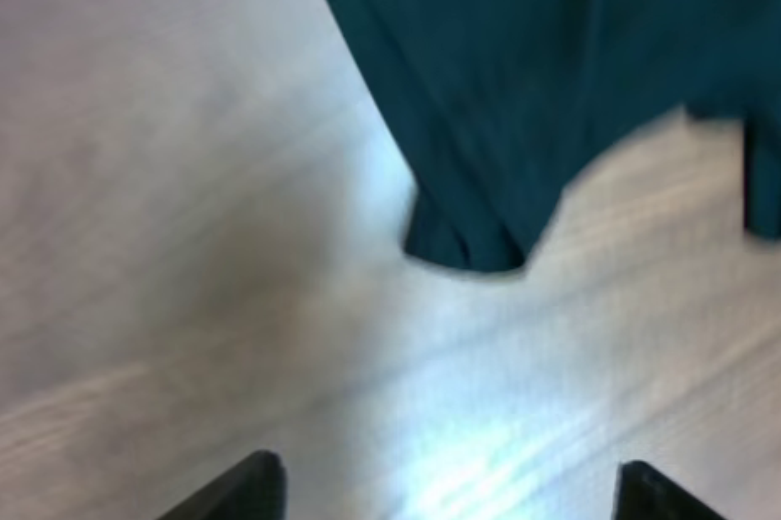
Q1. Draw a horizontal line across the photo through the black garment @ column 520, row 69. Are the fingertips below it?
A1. Yes.

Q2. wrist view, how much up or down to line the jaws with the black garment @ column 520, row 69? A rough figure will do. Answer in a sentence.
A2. In the gripper frame, the vertical correction needed to align with the black garment @ column 520, row 69 is 5 centimeters up.

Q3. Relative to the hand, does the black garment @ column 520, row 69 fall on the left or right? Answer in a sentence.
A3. For alignment with the black garment @ column 520, row 69, the direction of travel is right.

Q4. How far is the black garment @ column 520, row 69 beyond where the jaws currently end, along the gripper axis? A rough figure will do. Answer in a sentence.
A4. Along the tool axis, the black garment @ column 520, row 69 sits beyond the tool tip by 28 centimeters.

